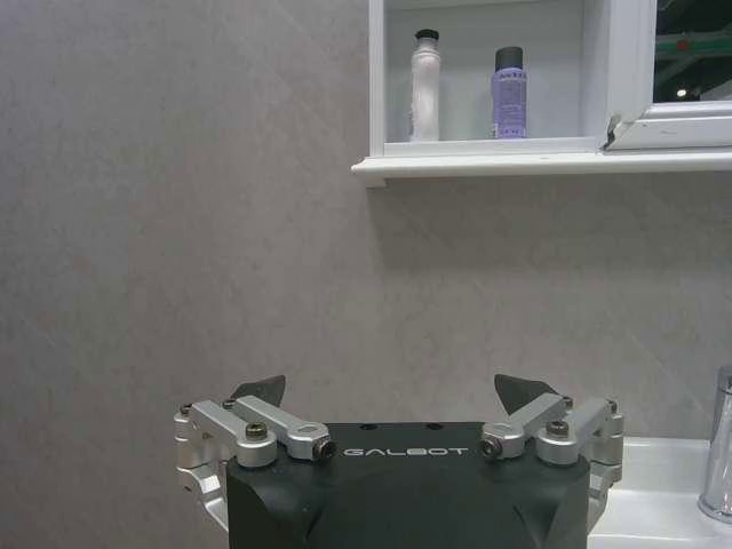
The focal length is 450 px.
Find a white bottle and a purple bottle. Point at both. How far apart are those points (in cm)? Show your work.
White bottle: at (426, 57), depth ≈ 56.7 cm
Purple bottle: at (509, 79), depth ≈ 55.8 cm
Difference across the image ≈ 10.8 cm
Depth difference = 56.7 - 55.8 = 0.9 cm
Total distance = √(difference across the image² + depth difference²) = √(10.8² + 0.9²) = 10.8 cm
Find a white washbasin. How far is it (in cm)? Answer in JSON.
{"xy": [652, 514], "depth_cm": 57.6}
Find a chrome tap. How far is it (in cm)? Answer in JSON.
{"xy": [715, 502], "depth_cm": 56.8}
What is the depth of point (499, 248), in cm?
64.2
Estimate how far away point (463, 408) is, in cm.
67.0
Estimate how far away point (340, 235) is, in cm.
67.0
